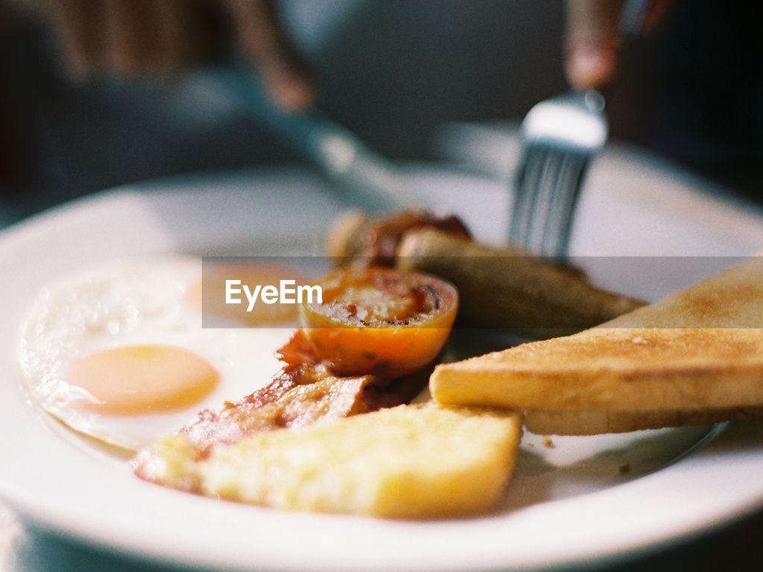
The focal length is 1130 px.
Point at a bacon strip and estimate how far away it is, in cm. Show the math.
Location: (284, 406)
Opposite edges: (135, 463), (431, 365)
Apparent size = sqrt((431 - 135)^2 + (463 - 365)^2) = 312 px
Real size: about 7.6 cm
Distance from the camera = focal length * real size / apparent size = 1130 * 7.6 / 312 = 27.5 cm
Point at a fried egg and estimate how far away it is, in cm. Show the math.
Location: (137, 351)
Opposite edges: (19, 349), (274, 355)
Apparent size = sqrt((274 - 19)^2 + (355 - 349)^2) = 255 px
Real size: about 7.0 cm
Distance from the camera = focal length * real size / apparent size = 1130 * 7.0 / 255 = 31.0 cm
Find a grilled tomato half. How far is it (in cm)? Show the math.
Location: (379, 321)
Opposite edges: (304, 327), (455, 314)
Apparent size = sqrt((455 - 304)^2 + (327 - 314)^2) = 152 px
Real size: about 4.0 cm
Distance from the camera = focal length * real size / apparent size = 1130 * 4.0 / 152 = 29.7 cm
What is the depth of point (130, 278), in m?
0.350
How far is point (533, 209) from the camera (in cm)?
35.7
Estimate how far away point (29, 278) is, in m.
0.343
